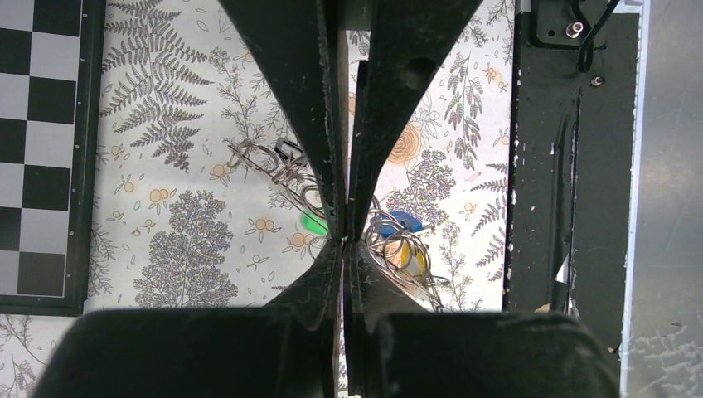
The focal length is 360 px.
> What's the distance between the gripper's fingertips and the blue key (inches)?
7.6 inches
